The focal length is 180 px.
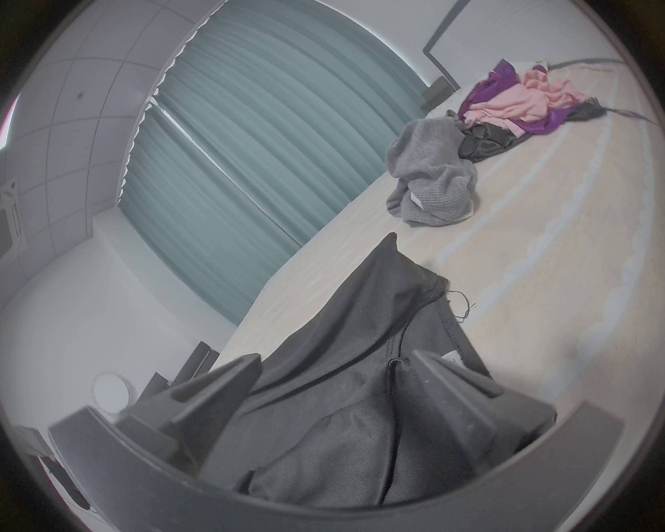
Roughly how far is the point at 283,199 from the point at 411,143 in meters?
1.370

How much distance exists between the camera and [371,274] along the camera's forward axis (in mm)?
161

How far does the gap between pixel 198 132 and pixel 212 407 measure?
2078 millimetres

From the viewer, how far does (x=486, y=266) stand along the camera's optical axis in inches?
4.92

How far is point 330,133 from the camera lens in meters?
1.164

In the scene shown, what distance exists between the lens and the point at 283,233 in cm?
158.3

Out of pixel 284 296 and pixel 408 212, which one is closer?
pixel 408 212

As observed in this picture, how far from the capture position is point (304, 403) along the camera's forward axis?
163 mm

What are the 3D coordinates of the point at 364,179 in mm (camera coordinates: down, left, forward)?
(-678, -253, 1312)

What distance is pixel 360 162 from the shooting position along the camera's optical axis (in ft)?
4.119

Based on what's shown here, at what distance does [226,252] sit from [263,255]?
0.444 m

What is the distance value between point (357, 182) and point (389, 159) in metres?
1.158

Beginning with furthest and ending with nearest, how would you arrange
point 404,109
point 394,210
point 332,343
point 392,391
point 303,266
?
1. point 404,109
2. point 303,266
3. point 394,210
4. point 332,343
5. point 392,391

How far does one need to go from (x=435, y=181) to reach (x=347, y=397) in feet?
0.815

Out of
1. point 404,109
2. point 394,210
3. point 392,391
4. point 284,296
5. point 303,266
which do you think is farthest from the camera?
point 404,109

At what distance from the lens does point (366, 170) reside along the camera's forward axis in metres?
1.278

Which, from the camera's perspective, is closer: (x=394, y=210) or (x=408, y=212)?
(x=408, y=212)

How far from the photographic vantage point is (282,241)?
1618mm

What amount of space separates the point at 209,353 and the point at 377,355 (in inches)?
98.03

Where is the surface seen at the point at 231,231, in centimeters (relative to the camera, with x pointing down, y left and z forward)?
(-34.3, 99.4, 161.9)

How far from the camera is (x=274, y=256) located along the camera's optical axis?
1705mm

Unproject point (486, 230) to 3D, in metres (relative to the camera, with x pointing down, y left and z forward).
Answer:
(-0.037, -0.160, 0.148)

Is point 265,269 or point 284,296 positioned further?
point 265,269
